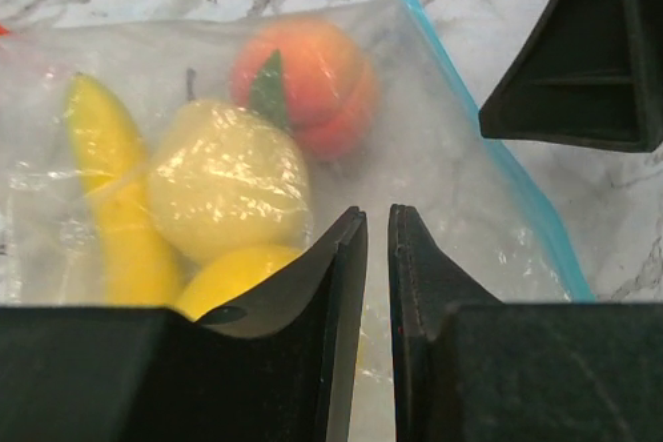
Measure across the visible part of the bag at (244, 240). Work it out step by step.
True span ≈ 29.5 cm
Opposite edges: (9, 273), (544, 199)
Span in pixels = √((544 - 9)² + (273 - 199)²) = 540 px
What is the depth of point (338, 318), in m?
0.091
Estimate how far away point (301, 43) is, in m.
0.259
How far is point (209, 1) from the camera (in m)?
0.382
